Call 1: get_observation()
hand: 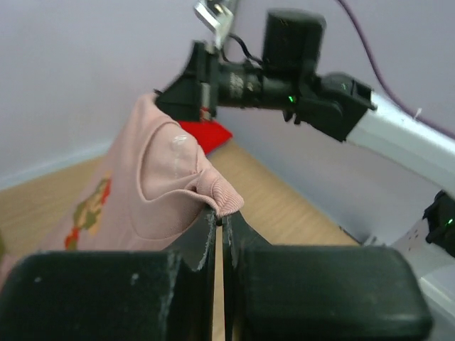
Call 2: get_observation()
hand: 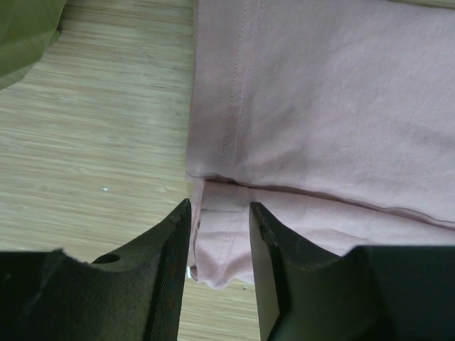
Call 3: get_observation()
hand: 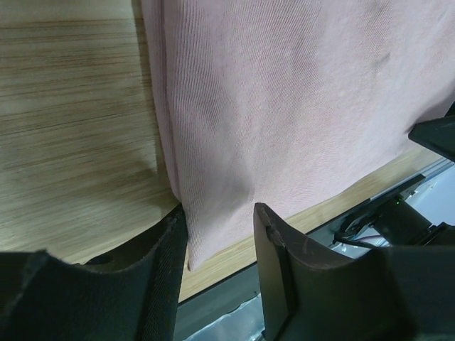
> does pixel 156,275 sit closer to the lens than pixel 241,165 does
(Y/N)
Y
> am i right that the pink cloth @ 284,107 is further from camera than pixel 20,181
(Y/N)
Y
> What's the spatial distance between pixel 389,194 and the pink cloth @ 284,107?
364 mm
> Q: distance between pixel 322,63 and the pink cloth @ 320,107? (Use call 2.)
21 mm
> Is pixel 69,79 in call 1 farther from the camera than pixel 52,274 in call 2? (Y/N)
Y
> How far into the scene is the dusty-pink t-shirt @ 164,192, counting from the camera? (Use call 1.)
176 mm
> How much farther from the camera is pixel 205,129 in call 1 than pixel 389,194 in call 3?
502 mm
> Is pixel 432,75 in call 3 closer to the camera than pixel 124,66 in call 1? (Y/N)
Y
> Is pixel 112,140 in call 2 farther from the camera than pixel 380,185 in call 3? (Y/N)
N
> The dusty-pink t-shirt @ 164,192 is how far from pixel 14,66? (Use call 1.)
609 mm
